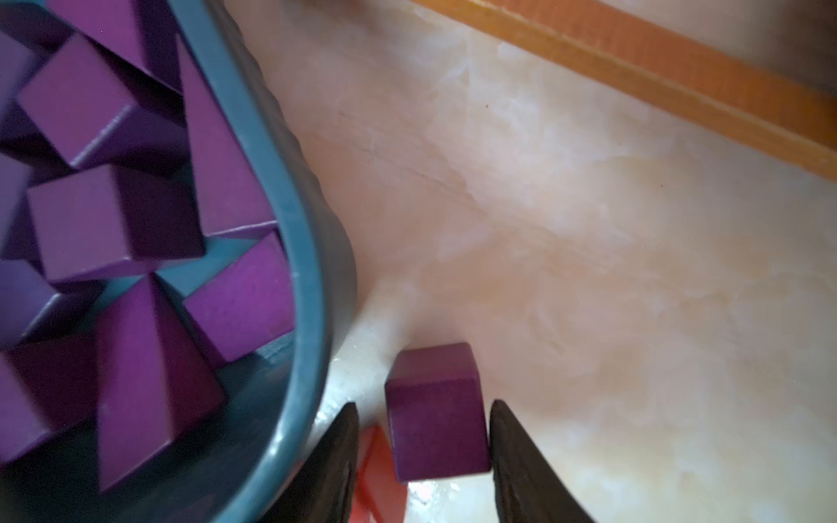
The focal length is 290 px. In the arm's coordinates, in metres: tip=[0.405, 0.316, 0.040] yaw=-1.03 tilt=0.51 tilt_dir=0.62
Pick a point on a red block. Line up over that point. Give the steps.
Red block: pixel (375, 480)
Going straight down, the gripper lands at: (422, 419)
Gap right in the picture ≈ -0.015 m
Gap up in the picture ≈ -0.020 m
Picture right, in the arm's axes = (cos(yaw), sin(yaw)) = (cos(-1.03), sin(-1.03)) = (0.515, -0.857)
Picture up, in the arm's axes = (-sin(yaw), cos(yaw)) = (0.857, 0.515)
Move = gap right * picture right + gap up * picture up = -0.015 * (0.515, -0.857) + (-0.020) * (0.857, 0.515) = (-0.025, 0.003) m
Goal = tip + move = (0.405, 0.316) + (-0.025, 0.003) = (0.380, 0.319) m
Distance to move = sqrt((-0.025)^2 + 0.003^2) = 0.025 m
Lined up before the move (within 0.02 m)? 0.025 >= 0.02, so no
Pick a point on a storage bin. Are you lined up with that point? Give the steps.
Storage bin: pixel (297, 216)
Going straight down, the gripper lands at: (422, 419)
Gap right in the picture ≈ -0.020 m
Gap up in the picture ≈ 0.054 m
Picture right, in the arm's axes = (cos(yaw), sin(yaw)) = (cos(-1.03), sin(-1.03)) = (0.515, -0.857)
Picture up, in the arm's axes = (-sin(yaw), cos(yaw)) = (0.857, 0.515)
Move = gap right * picture right + gap up * picture up = -0.020 * (0.515, -0.857) + 0.054 * (0.857, 0.515) = (0.036, 0.045) m
Goal = tip + move = (0.405, 0.316) + (0.036, 0.045) = (0.441, 0.361) m
Distance to move = sqrt(0.036^2 + 0.045^2) = 0.058 m
Lined up (within 0.02 m)? 0.058 >= 0.02, so no
